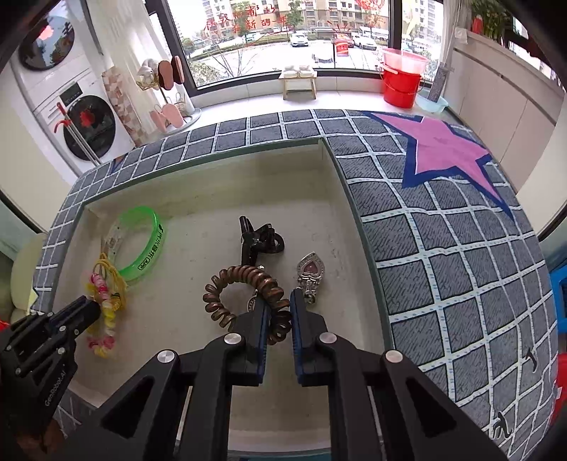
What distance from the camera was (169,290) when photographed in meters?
0.150

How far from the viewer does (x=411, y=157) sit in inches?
7.48

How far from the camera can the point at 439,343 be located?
0.344 ft

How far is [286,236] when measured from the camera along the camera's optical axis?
161mm

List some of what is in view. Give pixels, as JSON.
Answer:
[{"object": "brown coil tie", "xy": [245, 277]}]

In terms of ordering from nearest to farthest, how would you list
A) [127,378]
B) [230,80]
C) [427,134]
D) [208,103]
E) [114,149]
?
[127,378]
[427,134]
[114,149]
[230,80]
[208,103]

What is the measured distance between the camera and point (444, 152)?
191mm

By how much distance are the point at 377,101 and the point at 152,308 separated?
1.829 meters

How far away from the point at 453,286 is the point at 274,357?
0.454 ft

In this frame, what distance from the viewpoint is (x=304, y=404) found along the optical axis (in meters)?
0.102

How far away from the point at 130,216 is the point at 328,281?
19.8cm

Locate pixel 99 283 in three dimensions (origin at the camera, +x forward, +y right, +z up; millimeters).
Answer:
(129, -142, -33)

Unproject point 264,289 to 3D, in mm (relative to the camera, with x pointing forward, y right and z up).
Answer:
(115, -7, -25)

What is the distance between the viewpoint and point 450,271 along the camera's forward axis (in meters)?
0.127

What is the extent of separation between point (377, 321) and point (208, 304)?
99mm

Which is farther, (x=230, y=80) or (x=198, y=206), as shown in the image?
(x=230, y=80)

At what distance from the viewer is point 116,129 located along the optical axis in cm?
116.5

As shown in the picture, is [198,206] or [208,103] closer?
[198,206]
